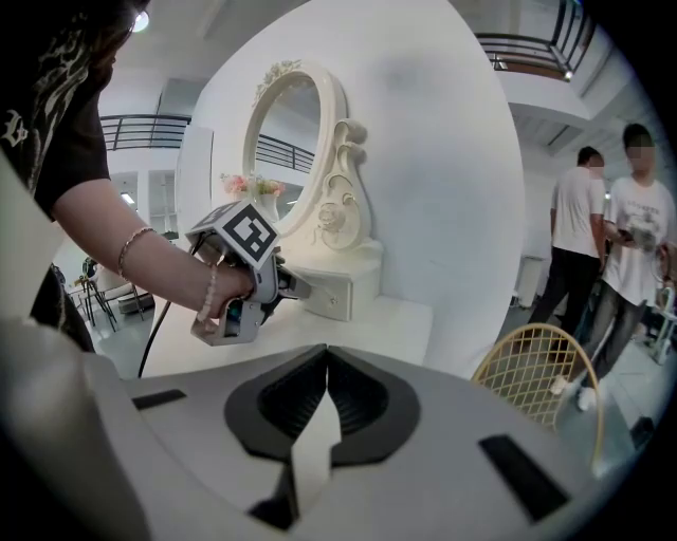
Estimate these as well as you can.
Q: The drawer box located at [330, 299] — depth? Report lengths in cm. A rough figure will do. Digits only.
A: 27
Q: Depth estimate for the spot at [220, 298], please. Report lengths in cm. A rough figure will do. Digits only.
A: 15
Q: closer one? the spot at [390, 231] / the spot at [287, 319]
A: spot at [287, 319]
